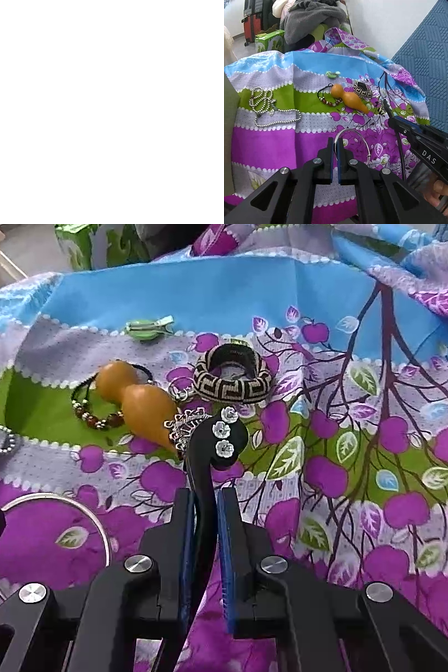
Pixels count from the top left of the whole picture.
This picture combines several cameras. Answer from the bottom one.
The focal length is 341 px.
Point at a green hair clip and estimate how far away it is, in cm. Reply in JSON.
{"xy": [148, 329], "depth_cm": 24.1}
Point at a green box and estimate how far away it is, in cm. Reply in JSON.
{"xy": [99, 234], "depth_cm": 62.6}
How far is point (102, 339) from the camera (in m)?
0.26
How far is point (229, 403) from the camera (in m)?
0.20
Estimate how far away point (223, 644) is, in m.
0.12
